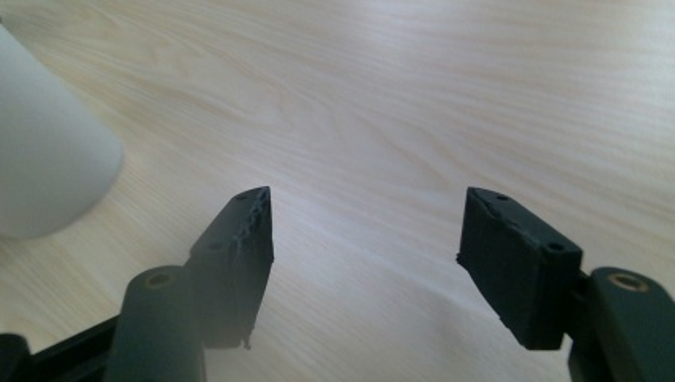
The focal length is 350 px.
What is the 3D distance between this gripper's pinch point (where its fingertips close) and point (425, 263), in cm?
5.4

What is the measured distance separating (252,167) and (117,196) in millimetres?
82

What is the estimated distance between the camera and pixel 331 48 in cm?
24.1

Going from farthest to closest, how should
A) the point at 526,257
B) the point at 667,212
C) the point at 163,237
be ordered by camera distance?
the point at 163,237 → the point at 667,212 → the point at 526,257

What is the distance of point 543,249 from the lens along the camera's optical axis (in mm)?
70

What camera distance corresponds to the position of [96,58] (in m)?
0.29

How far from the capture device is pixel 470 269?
0.339ft

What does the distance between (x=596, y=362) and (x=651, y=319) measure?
1.4cm

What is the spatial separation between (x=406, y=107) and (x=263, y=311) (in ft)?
0.44

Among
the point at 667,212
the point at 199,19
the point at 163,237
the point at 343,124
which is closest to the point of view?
the point at 667,212

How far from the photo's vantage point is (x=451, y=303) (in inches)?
5.49

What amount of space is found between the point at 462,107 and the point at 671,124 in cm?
9.6

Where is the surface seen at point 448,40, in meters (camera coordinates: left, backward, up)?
(-0.073, -0.225, 0.098)

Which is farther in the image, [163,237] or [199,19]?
[199,19]

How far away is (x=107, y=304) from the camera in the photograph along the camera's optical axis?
164 millimetres

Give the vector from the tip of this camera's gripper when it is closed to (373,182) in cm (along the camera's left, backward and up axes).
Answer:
(-1.0, -6.4, 1.1)

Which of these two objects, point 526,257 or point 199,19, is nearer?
point 526,257

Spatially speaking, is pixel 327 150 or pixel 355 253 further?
pixel 327 150

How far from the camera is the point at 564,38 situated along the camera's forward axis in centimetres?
20.9

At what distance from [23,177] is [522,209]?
21.3cm

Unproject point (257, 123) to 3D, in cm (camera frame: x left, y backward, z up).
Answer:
(4.9, -21.3, 4.1)

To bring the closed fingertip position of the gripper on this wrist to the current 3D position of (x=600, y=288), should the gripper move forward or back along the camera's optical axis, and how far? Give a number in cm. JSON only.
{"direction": "back", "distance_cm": 5.0}

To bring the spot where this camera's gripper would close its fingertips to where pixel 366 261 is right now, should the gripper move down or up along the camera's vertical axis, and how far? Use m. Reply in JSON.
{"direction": "down", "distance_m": 0.025}

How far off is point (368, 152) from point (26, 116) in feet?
0.54

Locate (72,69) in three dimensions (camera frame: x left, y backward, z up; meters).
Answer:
(0.221, -0.287, 0.101)

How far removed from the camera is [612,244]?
14.1cm

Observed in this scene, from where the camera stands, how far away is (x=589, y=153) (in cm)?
16.5
